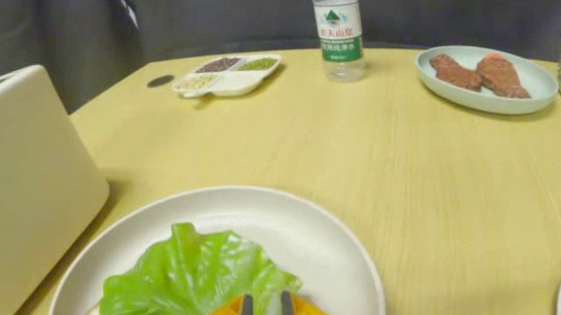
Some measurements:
### What's the camera's distance to point 469,39? Roughly is fine.
Around 643 millimetres.

### What's the camera's distance to point 172,186? Roughly is fine.
Around 335 millimetres.

### What's the camera's distance to point 14,213? Roughly is fine.
Around 201 millimetres.

### What's the camera's distance to point 239,70? Roughly is fine.
Around 572 millimetres.

